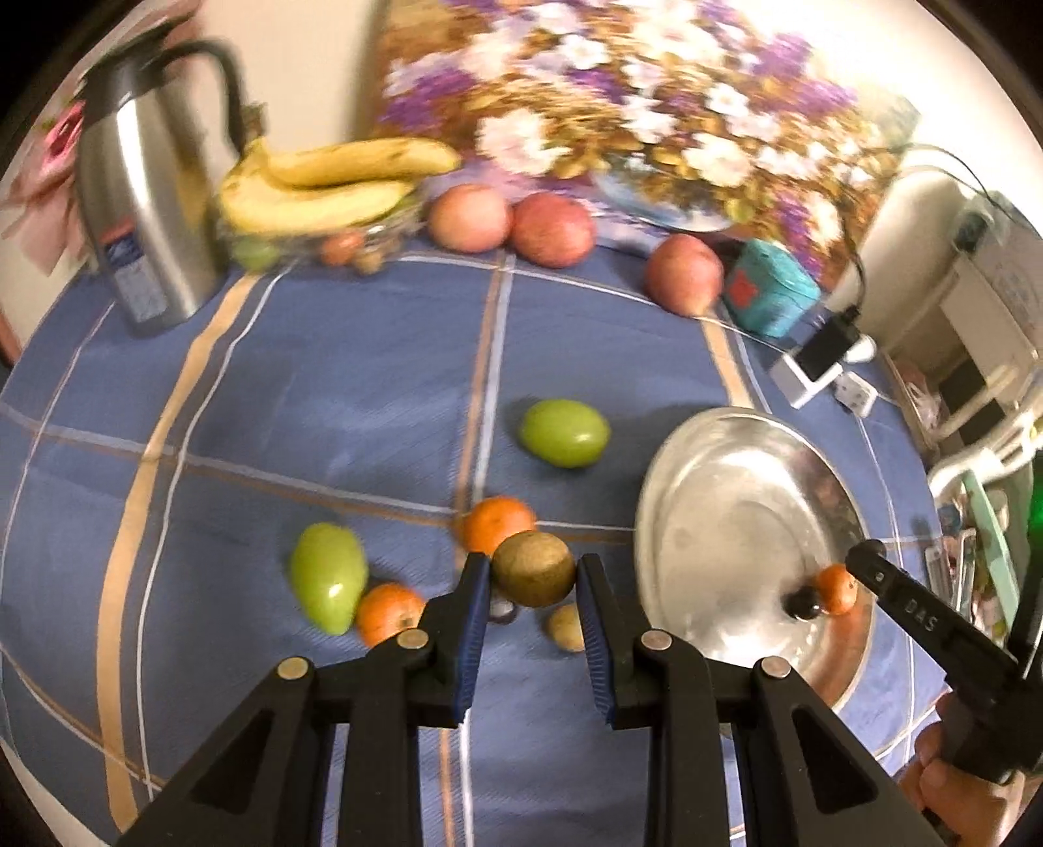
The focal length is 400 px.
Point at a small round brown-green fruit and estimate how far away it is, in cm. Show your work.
Location: (534, 565)
Edges: (533, 531), (533, 606)
Size in the image = 606 − 531 = 75 px
Physical size ≈ 2.3 cm
Depth = focal length × physical size ÷ size in the image = 400 × 2.3 ÷ 75 = 12.3 cm
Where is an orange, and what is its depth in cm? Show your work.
Location: (494, 518)
Edges: (463, 543), (525, 504)
Size in the image = √((525 − 463)² + (543 − 504)²) = 73 px
Physical size ≈ 3.6 cm
Depth = focal length × physical size ÷ size in the image = 400 × 3.6 ÷ 73 = 19.7 cm
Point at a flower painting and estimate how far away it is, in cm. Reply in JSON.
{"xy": [671, 142], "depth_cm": 27.9}
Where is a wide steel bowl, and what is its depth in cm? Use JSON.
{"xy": [744, 510], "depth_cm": 25.7}
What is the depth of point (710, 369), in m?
0.313
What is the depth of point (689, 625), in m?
0.209
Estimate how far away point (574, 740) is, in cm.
16.7
